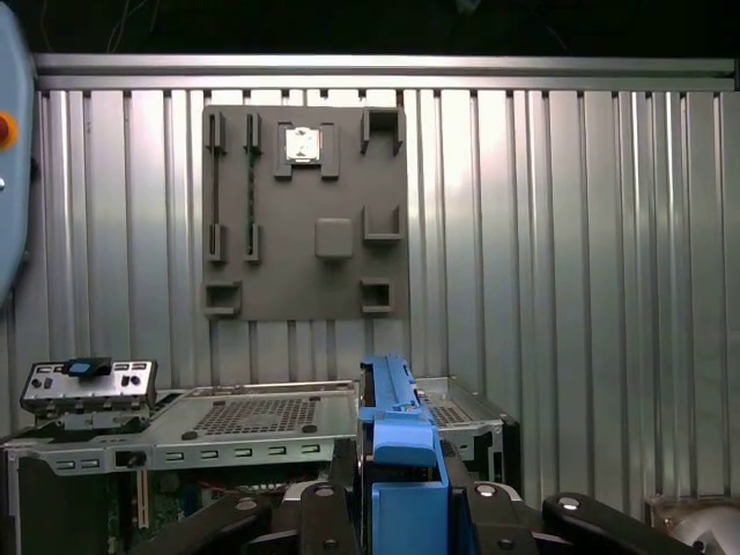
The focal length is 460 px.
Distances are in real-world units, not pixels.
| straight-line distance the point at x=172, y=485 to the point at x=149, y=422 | 14 centimeters |
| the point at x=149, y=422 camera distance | 34 centimeters |
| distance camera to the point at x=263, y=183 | 46 centimeters |
